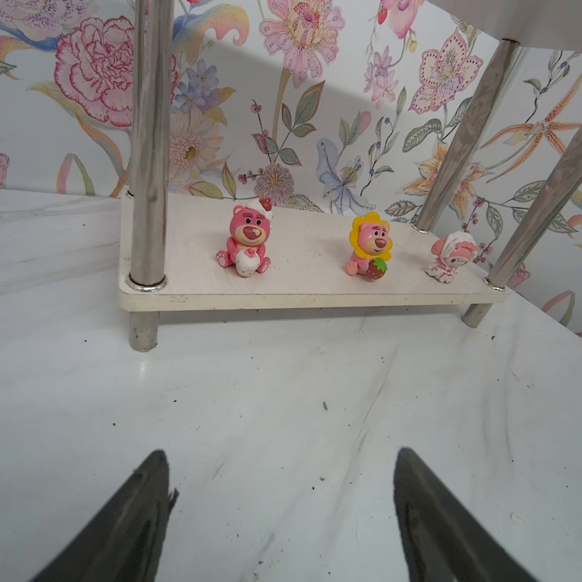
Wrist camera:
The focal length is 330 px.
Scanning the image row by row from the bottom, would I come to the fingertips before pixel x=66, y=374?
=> yes
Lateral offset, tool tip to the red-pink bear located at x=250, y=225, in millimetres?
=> 26 millimetres to the left
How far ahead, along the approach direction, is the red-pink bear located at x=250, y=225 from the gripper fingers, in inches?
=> 8.6 inches
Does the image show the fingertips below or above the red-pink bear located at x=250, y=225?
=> below
